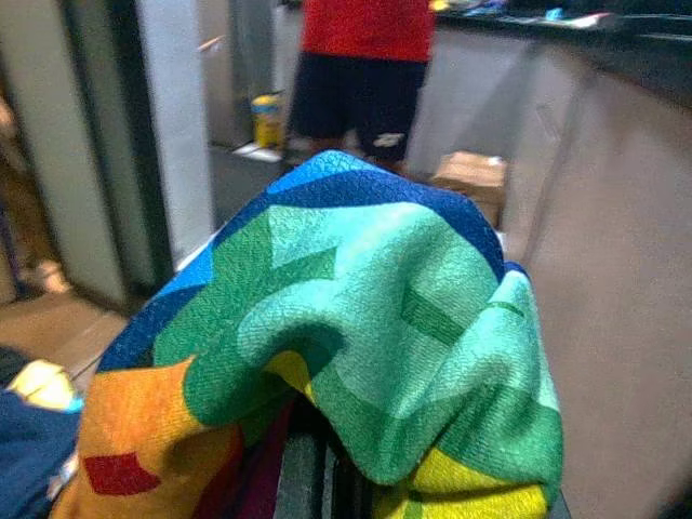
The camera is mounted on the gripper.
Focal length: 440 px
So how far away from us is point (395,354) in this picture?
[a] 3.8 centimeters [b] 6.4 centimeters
[b] 6.4 centimeters
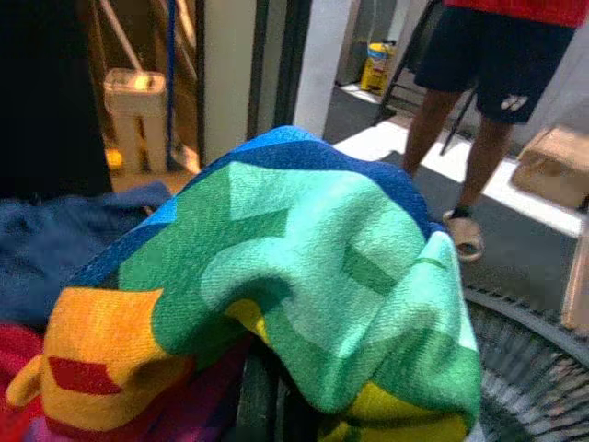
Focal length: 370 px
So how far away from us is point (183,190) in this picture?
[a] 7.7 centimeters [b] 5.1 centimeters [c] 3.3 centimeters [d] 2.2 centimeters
[a] 7.7 centimeters
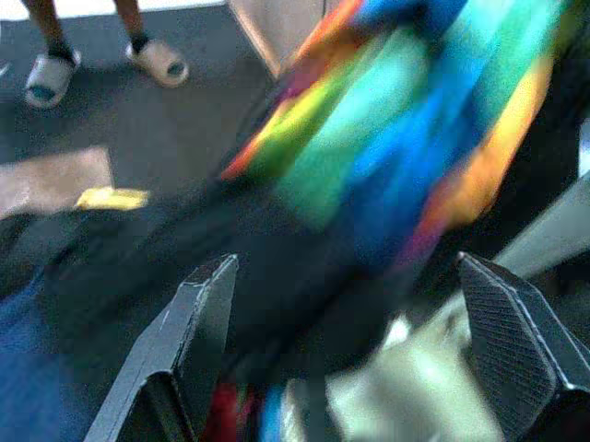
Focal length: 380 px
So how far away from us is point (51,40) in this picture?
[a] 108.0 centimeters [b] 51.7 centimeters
[a] 108.0 centimeters
